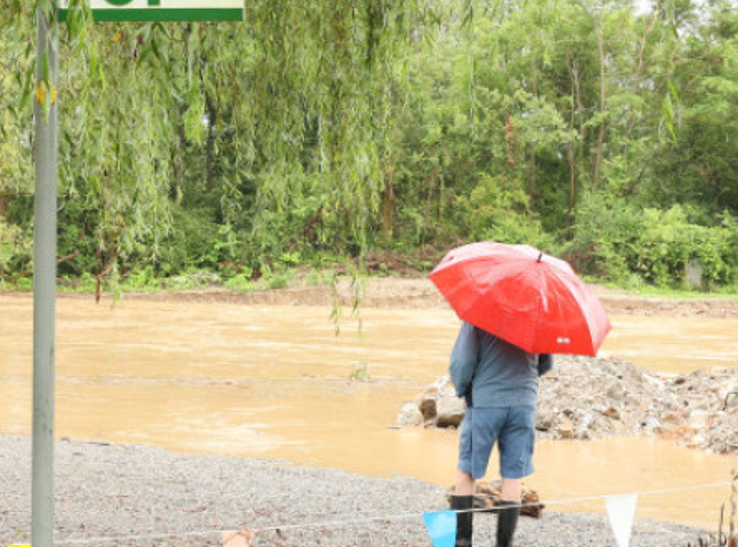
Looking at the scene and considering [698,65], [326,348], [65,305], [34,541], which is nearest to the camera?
[34,541]

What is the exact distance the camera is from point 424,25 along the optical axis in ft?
16.1

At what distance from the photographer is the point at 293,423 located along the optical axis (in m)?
14.9

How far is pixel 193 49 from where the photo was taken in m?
4.52

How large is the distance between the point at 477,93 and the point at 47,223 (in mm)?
2641

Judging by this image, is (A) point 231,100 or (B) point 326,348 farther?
(B) point 326,348

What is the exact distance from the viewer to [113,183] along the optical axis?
13.6 feet

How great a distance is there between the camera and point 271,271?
33.2 m

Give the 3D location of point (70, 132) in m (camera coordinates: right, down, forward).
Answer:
(-1.09, -0.52, 4.31)

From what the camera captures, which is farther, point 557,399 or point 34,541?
point 557,399

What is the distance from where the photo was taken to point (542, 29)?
510cm

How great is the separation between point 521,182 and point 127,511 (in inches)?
1537

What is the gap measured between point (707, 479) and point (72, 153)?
902cm

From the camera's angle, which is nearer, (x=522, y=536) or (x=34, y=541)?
(x=34, y=541)

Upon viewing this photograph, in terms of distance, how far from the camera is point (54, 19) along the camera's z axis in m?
3.20

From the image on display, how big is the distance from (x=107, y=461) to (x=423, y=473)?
2.99m

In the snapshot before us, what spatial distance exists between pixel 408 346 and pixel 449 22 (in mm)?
19171

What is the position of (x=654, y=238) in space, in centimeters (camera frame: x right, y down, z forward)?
(936, -121, 4194)

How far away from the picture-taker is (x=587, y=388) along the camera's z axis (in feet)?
50.7

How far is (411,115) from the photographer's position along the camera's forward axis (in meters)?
5.73

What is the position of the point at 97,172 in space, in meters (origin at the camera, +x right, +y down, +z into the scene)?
(-0.94, -0.35, 4.09)

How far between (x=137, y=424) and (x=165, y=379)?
4358 millimetres

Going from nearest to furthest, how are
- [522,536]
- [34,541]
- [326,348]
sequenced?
[34,541]
[522,536]
[326,348]
